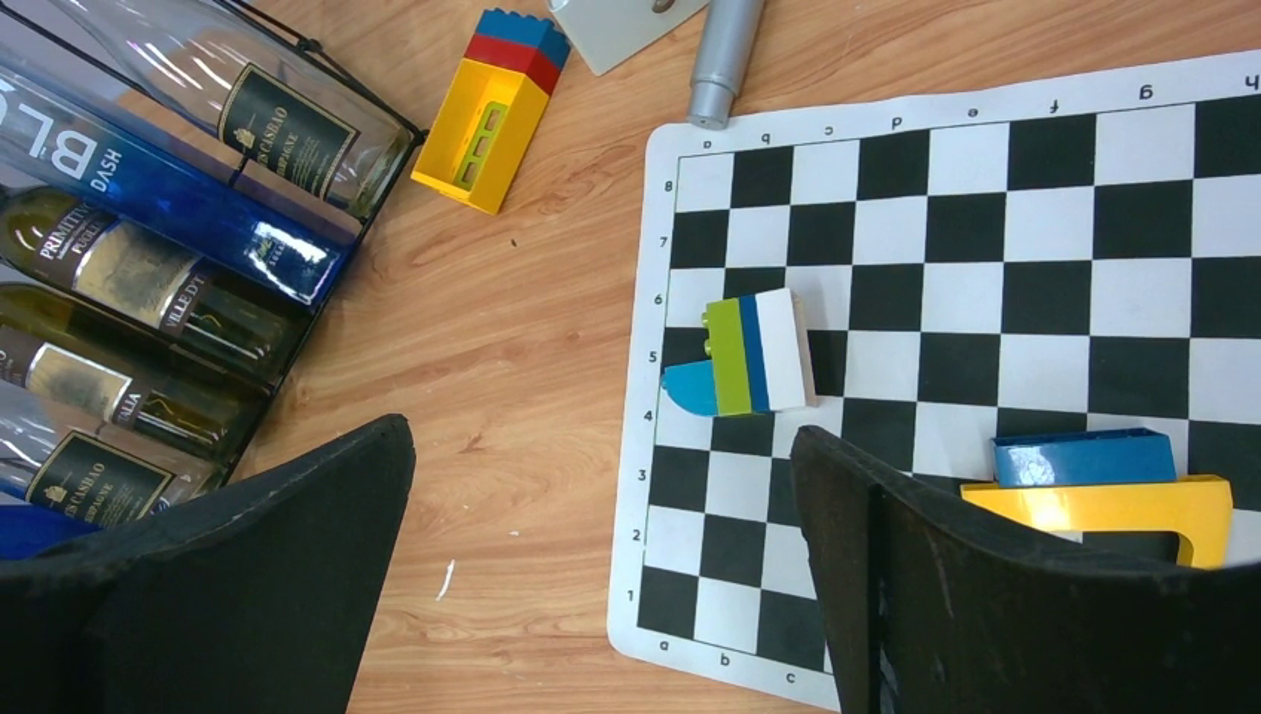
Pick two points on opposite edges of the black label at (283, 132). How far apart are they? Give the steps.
True size ≈ 5.8 cm
Edge pixels: (264, 165), (305, 98)
Size in the image = sqrt((305 - 264)^2 + (165 - 98)^2) = 79 px
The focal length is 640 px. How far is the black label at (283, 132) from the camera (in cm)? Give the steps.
Depth = focal length * true size / size in the image = 640 * 5.8 / 79 = 47.0 cm
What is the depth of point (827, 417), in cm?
35.2
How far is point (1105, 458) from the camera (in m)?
0.268
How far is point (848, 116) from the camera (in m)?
0.365
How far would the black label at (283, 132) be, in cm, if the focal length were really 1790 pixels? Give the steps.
Depth = focal length * true size / size in the image = 1790 * 5.8 / 79 = 131.4 cm
